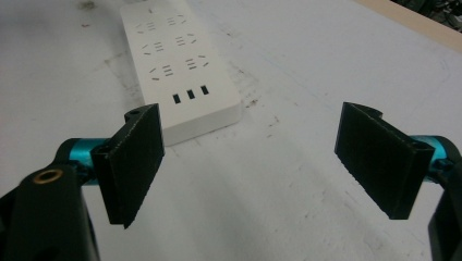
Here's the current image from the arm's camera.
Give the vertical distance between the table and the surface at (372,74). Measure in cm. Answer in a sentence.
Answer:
Its height is 0.0 cm.
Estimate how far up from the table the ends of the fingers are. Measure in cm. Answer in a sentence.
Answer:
The drop is 10.2 cm.
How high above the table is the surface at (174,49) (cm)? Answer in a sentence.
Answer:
It's 2.9 cm up.
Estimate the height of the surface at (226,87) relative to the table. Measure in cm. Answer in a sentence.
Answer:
Its height is 3.0 cm.
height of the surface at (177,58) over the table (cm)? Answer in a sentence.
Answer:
Its height is 3.0 cm.
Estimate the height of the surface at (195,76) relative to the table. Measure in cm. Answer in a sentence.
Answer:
Its height is 3.0 cm.
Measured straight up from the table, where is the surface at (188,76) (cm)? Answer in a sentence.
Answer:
Its height is 3.0 cm.
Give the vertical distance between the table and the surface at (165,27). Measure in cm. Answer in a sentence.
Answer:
It's 2.9 cm up.
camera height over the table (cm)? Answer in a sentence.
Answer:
It's 20.0 cm up.
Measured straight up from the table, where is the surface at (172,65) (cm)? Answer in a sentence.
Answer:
Its height is 2.9 cm.
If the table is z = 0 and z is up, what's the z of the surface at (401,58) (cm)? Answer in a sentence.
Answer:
Its height is 0.0 cm.
